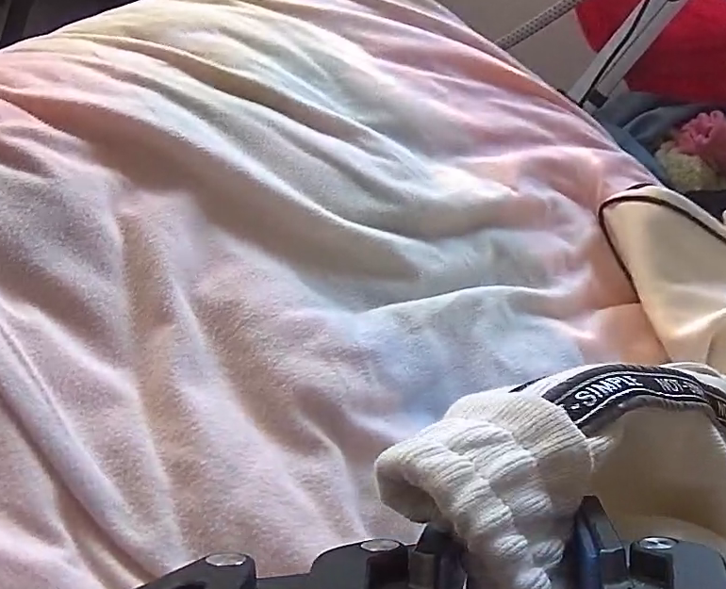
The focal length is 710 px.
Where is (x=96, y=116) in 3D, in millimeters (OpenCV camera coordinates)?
(-116, -75, 278)

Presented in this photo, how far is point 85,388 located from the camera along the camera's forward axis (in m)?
0.205

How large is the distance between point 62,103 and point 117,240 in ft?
0.249

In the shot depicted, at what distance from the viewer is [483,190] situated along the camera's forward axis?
396 mm

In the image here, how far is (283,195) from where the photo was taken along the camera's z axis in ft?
1.003

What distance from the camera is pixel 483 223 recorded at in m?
0.384

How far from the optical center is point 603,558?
0.324 ft

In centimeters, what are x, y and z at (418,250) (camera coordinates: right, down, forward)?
(2.6, -2.1, 33.8)

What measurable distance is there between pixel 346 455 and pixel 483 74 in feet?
1.175

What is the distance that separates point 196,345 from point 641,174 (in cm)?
43.9

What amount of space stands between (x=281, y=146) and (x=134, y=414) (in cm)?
16.4

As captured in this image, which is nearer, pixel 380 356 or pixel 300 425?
pixel 300 425

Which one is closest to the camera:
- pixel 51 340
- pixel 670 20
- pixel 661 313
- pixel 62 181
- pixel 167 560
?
pixel 167 560

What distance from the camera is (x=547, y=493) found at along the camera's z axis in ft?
0.397

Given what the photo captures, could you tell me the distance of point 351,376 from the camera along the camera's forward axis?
0.849 feet

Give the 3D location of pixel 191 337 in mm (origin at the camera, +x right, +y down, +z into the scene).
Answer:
(-60, 14, 239)

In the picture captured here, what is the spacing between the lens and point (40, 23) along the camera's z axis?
1449 millimetres

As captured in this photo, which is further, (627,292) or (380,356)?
(627,292)

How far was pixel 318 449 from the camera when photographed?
233 millimetres

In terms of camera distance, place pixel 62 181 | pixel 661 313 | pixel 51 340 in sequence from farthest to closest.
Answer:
pixel 661 313 → pixel 62 181 → pixel 51 340

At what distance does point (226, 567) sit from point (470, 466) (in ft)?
0.155

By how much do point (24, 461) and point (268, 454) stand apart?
0.264 ft

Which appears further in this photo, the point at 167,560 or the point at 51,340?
the point at 51,340
